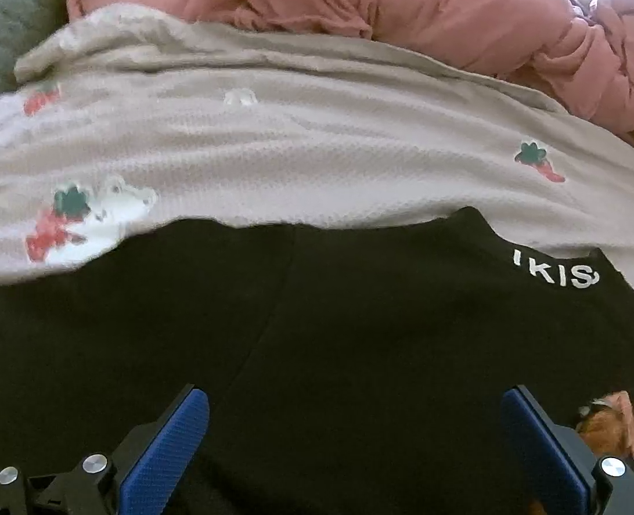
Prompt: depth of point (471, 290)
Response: 7.8 inches, roughly.

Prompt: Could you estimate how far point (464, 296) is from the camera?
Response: About 7.6 inches from the camera.

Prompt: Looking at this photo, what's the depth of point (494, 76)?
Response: It's 14.9 inches away.

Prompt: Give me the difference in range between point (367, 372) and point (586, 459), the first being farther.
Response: 4.0 inches farther.

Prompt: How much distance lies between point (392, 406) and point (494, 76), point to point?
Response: Somewhere around 16.9 inches.

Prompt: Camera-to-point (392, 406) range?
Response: The camera is 5.9 inches from point (392, 406).

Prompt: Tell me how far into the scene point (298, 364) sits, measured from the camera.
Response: 6.2 inches.

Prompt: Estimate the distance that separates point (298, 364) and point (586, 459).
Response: 4.9 inches

